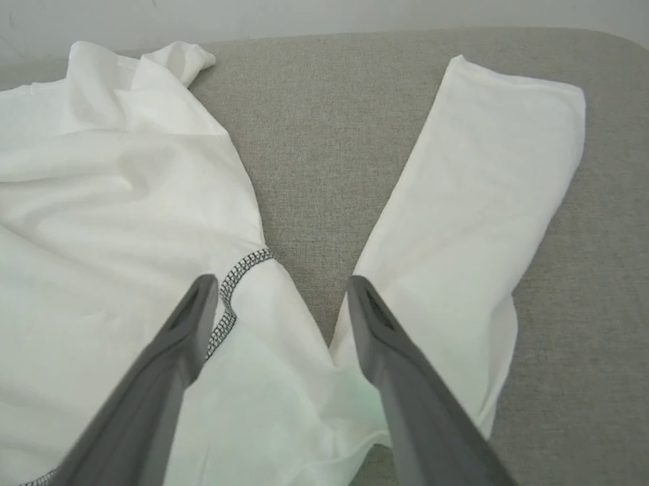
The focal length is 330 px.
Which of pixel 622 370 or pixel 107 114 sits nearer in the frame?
pixel 622 370

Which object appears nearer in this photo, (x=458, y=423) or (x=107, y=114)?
(x=458, y=423)

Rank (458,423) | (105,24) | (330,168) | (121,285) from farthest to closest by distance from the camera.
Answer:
1. (105,24)
2. (330,168)
3. (121,285)
4. (458,423)

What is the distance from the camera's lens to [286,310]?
15.5cm

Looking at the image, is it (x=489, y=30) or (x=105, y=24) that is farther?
(x=105, y=24)

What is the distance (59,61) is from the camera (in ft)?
1.095

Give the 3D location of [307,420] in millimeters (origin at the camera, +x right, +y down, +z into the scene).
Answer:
(-7, 78, 145)

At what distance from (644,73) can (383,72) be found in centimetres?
23.7

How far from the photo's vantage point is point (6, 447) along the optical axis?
143 mm

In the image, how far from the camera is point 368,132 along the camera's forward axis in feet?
0.814

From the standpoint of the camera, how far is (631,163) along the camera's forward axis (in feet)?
0.805

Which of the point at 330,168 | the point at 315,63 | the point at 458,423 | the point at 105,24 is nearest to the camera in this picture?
the point at 458,423

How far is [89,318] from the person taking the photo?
0.171 meters

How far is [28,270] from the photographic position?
0.182 metres

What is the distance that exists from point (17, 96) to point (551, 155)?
1.528 ft

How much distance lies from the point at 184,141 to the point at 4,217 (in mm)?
141

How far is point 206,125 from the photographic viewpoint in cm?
23.0

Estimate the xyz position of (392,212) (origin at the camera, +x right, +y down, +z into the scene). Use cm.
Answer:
(4.0, -1.8, 20.6)

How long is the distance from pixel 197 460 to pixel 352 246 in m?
0.133

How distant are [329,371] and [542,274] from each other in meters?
0.133

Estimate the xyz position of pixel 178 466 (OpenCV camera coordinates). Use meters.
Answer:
(-0.067, 0.103, 0.144)

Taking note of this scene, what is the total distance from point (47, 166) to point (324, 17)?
1.336 ft

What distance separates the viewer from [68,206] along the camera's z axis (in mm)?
206
